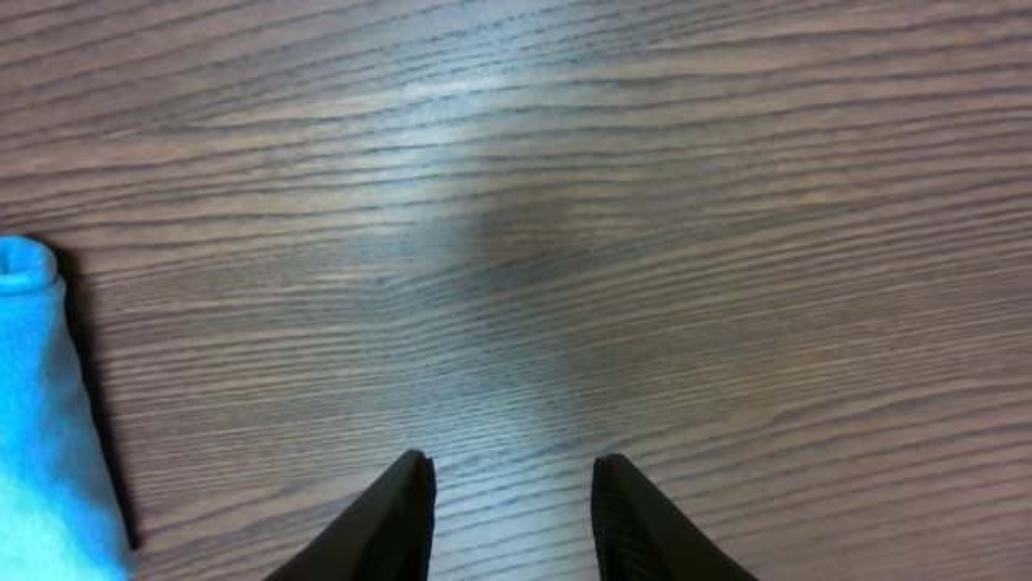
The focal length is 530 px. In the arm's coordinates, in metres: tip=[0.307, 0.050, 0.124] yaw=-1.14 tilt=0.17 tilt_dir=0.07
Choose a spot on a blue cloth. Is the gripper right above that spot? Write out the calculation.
Blue cloth: pixel (62, 526)
Where the gripper would land: (494, 286)
Error right in the image ≈ -0.181 m
Error up in the image ≈ -0.094 m
Image right, in the arm's axes = (cos(yaw), sin(yaw)) = (cos(-1.14), sin(-1.14)) = (0.418, -0.909)
Image up, in the arm's axes = (-sin(yaw), cos(yaw)) = (0.909, 0.418)
Move = error right × image right + error up × image up = -0.181 × (0.418, -0.909) + (-0.094) × (0.909, 0.418) = (-0.161, 0.125) m
New position = tip + move = (0.307, 0.050) + (-0.161, 0.125) = (0.146, 0.175) m
Length of the move = √((-0.161)² + 0.125²) = 0.204 m
Lined up (within 0.02 m)? 0.204 ≥ 0.02, so no
